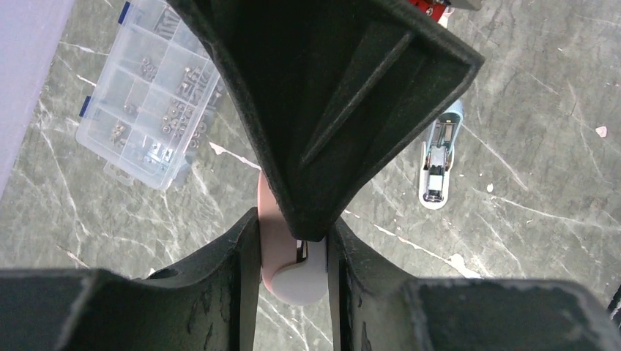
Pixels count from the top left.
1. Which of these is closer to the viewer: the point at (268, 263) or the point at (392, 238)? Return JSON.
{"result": "point at (268, 263)"}
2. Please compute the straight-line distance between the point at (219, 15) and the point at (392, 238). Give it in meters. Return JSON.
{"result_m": 0.300}
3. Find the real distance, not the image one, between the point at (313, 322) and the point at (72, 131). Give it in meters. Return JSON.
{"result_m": 0.404}
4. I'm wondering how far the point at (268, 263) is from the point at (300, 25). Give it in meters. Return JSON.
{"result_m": 0.095}
